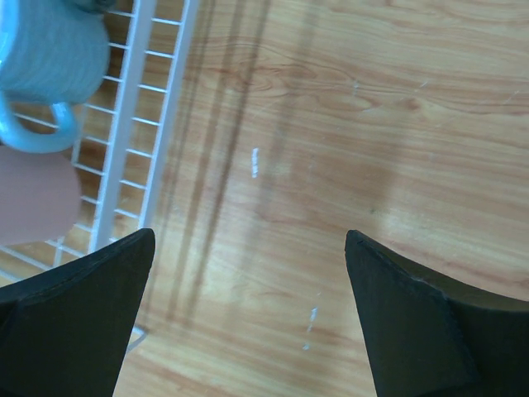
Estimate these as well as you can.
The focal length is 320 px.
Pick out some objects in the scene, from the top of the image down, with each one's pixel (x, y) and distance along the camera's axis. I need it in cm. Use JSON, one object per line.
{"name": "blue mug", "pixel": [54, 54], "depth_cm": 21.1}
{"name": "white wire dish rack", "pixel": [119, 157], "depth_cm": 20.1}
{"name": "pink cup", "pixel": [40, 195], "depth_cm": 25.0}

